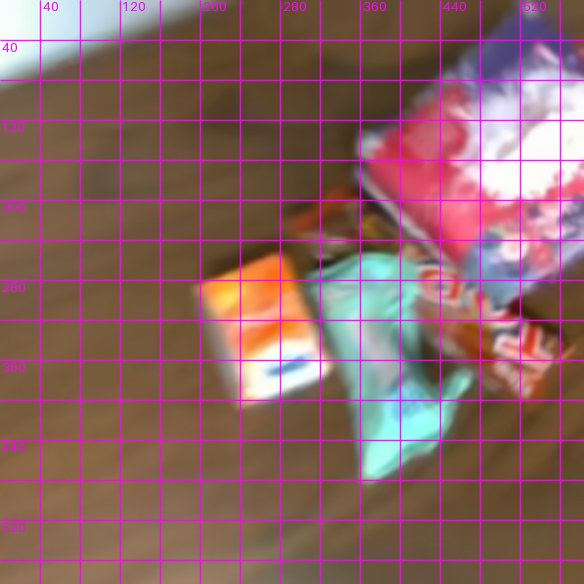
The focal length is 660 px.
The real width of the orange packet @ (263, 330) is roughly 5.7 cm.
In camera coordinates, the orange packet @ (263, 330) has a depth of 36.8 cm.
